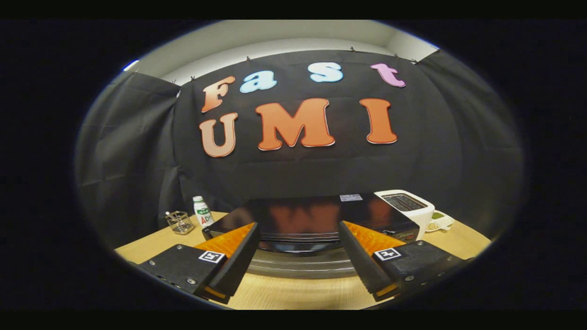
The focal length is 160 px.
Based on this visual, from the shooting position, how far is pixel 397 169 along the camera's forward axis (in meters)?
0.677

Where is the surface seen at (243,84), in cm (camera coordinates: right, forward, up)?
(-29.9, 77.7, 55.2)

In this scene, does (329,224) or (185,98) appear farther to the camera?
(185,98)

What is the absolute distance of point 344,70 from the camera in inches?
26.22

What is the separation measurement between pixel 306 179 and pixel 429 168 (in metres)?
0.723

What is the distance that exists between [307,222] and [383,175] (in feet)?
2.042

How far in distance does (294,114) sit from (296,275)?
0.744 meters

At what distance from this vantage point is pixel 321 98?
70.3cm

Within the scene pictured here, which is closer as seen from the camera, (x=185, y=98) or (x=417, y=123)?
(x=417, y=123)

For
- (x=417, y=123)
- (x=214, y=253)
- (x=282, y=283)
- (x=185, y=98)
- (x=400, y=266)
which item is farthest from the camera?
(x=185, y=98)

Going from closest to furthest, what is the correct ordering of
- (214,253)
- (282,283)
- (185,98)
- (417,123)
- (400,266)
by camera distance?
1. (400,266)
2. (214,253)
3. (282,283)
4. (417,123)
5. (185,98)

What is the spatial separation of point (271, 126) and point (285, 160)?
212mm

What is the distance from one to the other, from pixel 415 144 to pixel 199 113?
4.386ft

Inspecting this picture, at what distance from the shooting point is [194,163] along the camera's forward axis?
894 millimetres

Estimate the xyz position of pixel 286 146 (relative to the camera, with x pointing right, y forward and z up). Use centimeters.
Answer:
(-3.7, 76.3, 10.4)

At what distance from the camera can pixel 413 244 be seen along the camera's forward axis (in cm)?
6.5

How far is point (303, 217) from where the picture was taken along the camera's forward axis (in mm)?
274

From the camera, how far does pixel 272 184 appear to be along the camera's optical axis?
0.802 metres

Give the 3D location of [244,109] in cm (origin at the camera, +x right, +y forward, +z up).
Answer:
(-27.5, 78.6, 35.7)

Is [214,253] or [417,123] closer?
[214,253]

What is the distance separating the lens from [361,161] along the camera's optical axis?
70.7 cm

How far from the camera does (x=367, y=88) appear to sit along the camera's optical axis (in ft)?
2.168

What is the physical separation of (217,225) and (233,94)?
2.800ft
